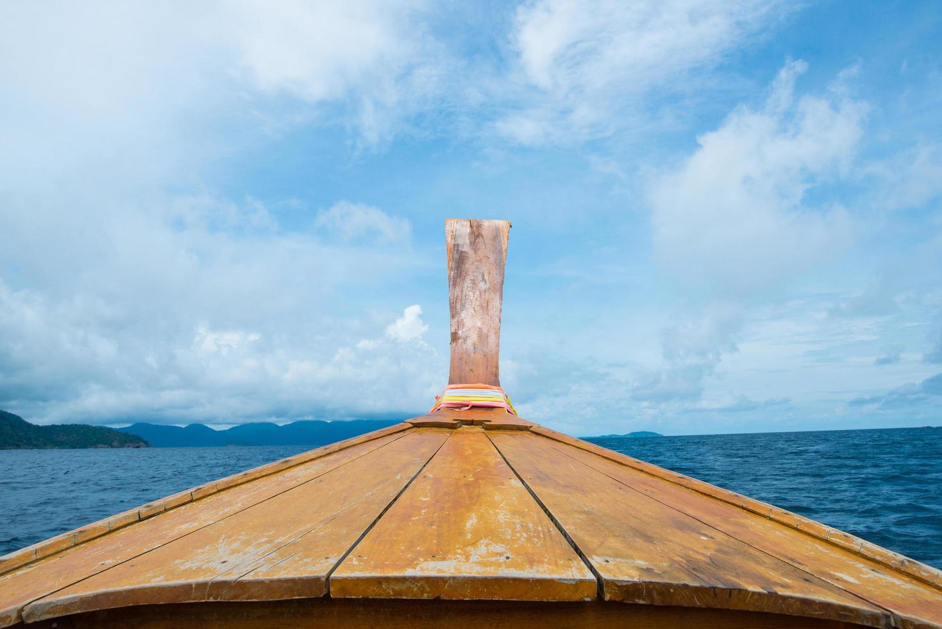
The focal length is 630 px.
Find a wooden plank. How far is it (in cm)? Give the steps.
Pixel: (260, 542)
Edge pixels: (26, 620), (448, 432)
Apparent size = sqrt((448 - 26)**2 + (620 - 432)**2) = 462 px
Actual size ~ 140.0 cm
Depth = focal length * actual size / apparent size = 630 * 140.0 / 462 = 190.9 cm
